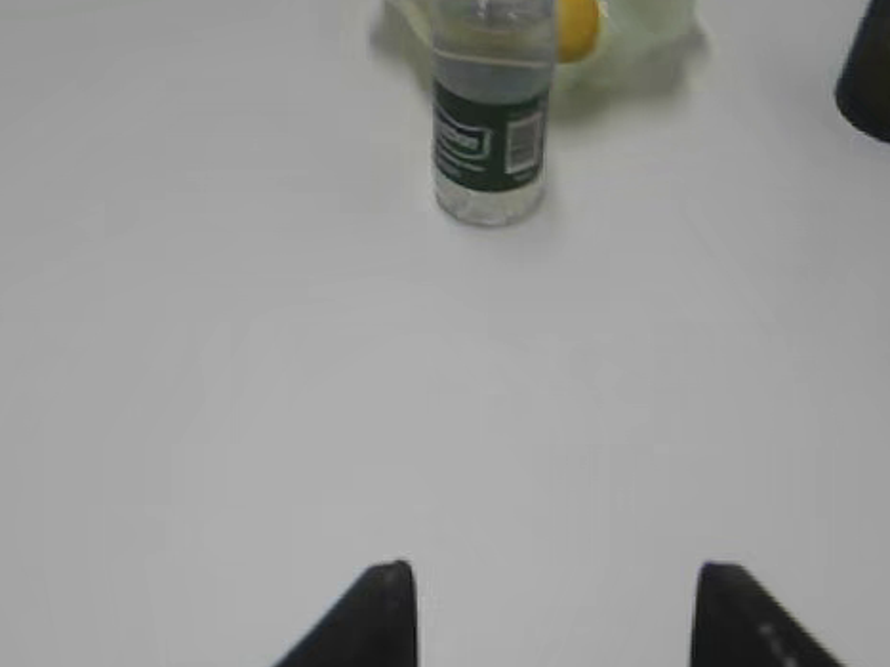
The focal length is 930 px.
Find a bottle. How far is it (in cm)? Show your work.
Location: (496, 31)
Edges: (435, 91), (547, 91)
Apparent size = 547 − 435 = 112 px
Physical size ≈ 5.3 cm
Distance from the camera = focal length × physical size / apparent size = 930 × 5.3 / 112 = 44.0 cm
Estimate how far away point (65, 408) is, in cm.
39.6
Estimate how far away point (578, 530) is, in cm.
38.4
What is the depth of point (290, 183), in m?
0.494
